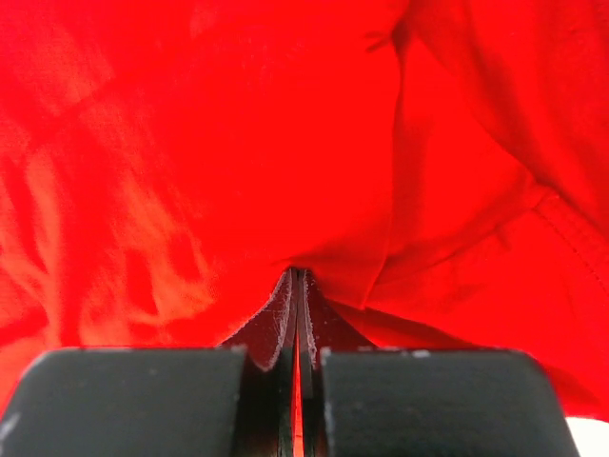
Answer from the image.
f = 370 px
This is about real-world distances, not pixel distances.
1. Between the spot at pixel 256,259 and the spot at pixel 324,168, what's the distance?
~46 mm
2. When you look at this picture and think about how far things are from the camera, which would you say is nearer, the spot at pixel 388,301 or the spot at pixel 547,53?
Closer: the spot at pixel 547,53
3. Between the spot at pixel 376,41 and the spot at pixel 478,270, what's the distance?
Around 88 mm.
